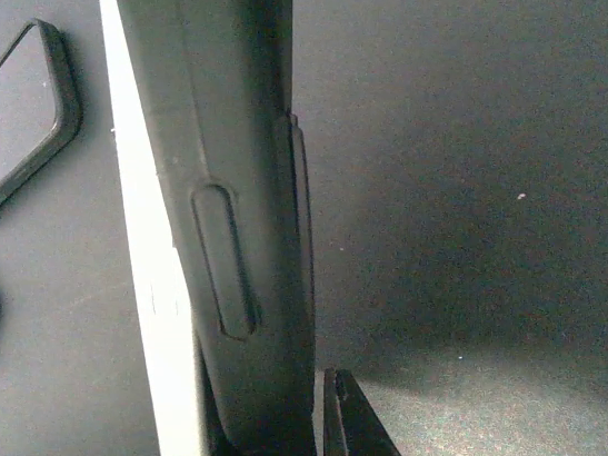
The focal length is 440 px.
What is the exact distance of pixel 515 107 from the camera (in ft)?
0.416

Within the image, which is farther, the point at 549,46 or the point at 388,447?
the point at 549,46

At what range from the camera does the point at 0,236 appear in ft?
0.929

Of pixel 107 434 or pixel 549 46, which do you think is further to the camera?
pixel 107 434

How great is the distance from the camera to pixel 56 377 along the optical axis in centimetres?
24.6

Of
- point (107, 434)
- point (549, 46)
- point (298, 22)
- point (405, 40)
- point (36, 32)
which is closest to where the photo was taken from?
point (549, 46)

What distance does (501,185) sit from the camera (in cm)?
12.8

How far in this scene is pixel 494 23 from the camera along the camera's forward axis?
0.428 feet

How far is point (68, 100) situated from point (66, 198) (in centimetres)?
5.4

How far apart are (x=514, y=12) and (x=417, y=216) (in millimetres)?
64

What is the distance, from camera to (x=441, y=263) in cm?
13.6

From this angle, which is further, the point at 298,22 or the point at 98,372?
the point at 98,372

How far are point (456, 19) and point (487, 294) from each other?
8.4cm

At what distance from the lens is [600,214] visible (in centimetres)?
11.5

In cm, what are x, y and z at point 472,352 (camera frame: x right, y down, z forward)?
(5.1, 3.7, 13.0)

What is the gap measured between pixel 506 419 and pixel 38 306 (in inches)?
10.15

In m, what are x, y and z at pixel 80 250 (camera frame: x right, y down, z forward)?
(-0.123, 0.013, 0.235)

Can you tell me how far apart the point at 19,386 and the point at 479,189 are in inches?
11.57

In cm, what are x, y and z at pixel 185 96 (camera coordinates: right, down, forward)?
(-1.1, -1.2, 3.9)

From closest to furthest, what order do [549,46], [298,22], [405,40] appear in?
[549,46], [405,40], [298,22]

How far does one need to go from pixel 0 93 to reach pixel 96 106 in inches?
3.47

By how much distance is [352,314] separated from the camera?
0.494ft

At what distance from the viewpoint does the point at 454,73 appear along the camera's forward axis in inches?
5.35
